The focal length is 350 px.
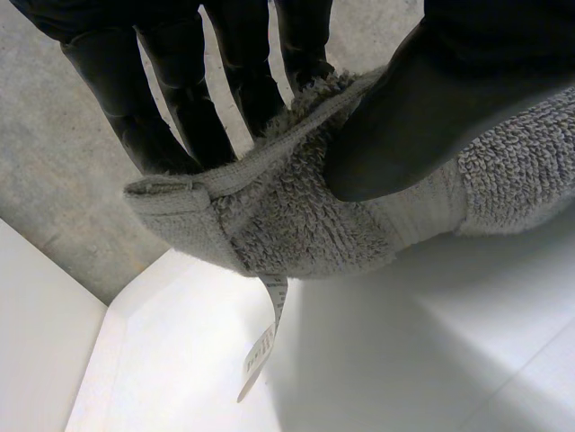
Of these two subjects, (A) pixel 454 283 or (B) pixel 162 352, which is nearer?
(A) pixel 454 283

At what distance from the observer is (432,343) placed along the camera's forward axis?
0.562ft

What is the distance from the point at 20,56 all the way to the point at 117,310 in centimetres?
39.3

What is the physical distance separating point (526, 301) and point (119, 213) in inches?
23.07

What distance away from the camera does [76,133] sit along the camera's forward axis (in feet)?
1.78

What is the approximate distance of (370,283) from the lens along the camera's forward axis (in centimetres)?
23.2

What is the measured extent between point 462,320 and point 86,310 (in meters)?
0.55

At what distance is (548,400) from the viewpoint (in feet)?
0.41

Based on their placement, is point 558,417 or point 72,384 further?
point 72,384

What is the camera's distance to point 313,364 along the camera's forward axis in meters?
0.21

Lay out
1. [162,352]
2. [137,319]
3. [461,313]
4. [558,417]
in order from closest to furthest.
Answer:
[558,417]
[461,313]
[162,352]
[137,319]

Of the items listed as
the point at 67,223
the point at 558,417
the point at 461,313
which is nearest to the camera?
the point at 558,417

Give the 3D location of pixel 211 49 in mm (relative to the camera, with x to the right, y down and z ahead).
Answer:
(-125, -276, 570)

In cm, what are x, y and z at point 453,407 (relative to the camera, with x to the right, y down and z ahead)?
(6.7, 7.7, 14.3)

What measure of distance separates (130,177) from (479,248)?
54.1 centimetres

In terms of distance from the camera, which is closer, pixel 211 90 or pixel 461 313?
pixel 461 313

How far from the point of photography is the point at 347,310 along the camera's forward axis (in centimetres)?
22.8

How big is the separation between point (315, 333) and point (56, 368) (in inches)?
13.84

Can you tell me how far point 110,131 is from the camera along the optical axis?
558 millimetres

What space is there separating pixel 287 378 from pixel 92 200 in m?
0.50

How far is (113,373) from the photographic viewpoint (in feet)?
1.22

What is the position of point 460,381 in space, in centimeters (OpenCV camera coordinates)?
(7.3, 6.9, 14.9)

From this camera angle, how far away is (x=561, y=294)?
150mm
